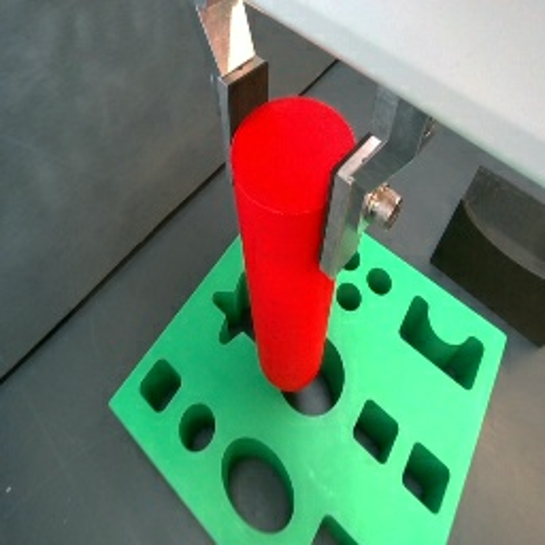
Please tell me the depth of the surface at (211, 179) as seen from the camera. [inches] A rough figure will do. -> 17
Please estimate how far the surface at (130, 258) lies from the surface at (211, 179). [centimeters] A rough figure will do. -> 12
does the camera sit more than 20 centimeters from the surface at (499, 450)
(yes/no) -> Yes
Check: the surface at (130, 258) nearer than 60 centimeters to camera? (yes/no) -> Yes
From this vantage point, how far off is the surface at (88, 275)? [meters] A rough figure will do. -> 0.34
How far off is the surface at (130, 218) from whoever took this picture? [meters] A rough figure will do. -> 0.36
